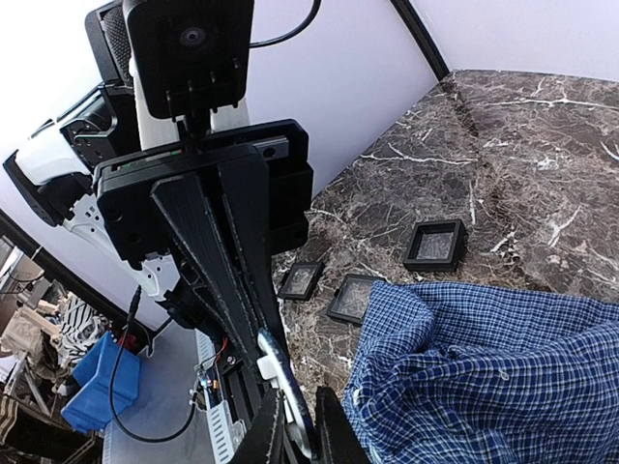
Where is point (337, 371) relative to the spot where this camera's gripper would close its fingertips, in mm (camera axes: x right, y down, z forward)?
(44, 117, 284)

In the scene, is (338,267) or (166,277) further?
(338,267)

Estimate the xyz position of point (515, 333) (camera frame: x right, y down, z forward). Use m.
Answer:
(0.207, 0.098, 0.264)

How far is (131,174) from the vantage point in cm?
11.9

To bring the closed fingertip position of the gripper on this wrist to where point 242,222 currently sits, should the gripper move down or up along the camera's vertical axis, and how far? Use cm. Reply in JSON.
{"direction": "up", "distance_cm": 5.5}

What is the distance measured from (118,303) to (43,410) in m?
3.103

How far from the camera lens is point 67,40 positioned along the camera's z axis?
1.535ft

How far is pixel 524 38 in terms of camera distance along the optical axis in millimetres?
455

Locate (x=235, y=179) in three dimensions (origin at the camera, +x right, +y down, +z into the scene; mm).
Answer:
(-24, -20, 121)

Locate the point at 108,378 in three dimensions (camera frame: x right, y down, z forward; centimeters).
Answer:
(-40.6, 30.8, 57.3)

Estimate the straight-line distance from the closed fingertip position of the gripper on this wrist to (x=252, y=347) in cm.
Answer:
2.3

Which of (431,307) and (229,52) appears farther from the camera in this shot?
(431,307)

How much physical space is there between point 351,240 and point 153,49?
1.560ft

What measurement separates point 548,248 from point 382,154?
0.410 m

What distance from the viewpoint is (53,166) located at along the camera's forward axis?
0.906 feet

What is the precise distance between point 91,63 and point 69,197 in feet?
1.086

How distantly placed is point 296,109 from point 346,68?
157 mm

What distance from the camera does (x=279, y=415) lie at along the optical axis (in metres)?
0.075

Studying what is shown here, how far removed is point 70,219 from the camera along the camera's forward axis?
0.375 metres

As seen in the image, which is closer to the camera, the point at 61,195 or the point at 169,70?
the point at 169,70

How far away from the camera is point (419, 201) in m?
0.488

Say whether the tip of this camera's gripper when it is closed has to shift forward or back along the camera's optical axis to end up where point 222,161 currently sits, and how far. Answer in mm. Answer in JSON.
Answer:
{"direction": "forward", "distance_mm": 30}

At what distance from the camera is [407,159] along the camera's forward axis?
58.2 centimetres

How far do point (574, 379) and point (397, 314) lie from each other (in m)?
0.228

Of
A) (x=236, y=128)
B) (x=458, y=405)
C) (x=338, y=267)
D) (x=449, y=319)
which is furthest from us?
(x=338, y=267)

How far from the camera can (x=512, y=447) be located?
118 millimetres

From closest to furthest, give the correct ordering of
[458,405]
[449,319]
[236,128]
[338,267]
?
[458,405], [236,128], [449,319], [338,267]
